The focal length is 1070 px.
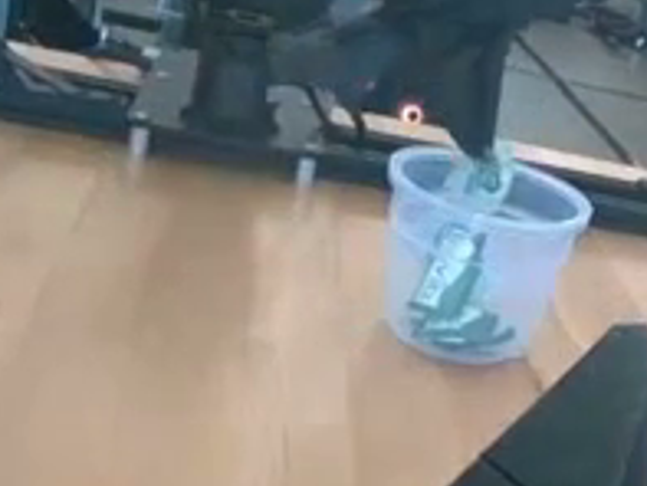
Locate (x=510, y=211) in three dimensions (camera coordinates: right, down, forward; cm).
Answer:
(10.0, -1.7, 55.7)

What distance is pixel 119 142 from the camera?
730 millimetres

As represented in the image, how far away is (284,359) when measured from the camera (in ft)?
1.668

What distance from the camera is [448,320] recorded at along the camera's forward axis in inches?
20.21

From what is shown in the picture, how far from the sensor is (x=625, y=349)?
9.4 centimetres

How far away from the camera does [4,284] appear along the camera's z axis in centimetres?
53.3

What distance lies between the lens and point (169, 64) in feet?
2.578

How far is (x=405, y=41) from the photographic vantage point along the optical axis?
47.9 cm

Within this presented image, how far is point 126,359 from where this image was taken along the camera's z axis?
0.489 m

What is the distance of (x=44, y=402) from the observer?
45.1 centimetres
